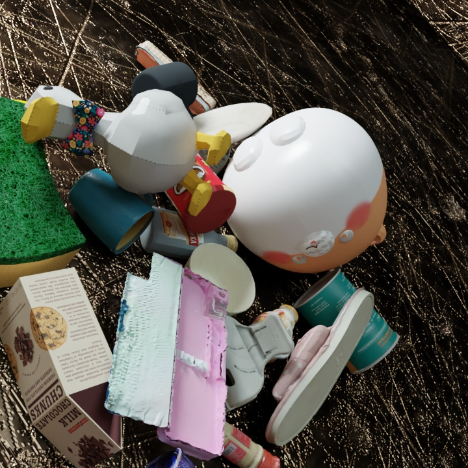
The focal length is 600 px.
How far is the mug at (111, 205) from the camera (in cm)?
85.1
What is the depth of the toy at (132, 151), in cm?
80.2
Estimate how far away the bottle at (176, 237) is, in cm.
92.7
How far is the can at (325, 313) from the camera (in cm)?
98.4
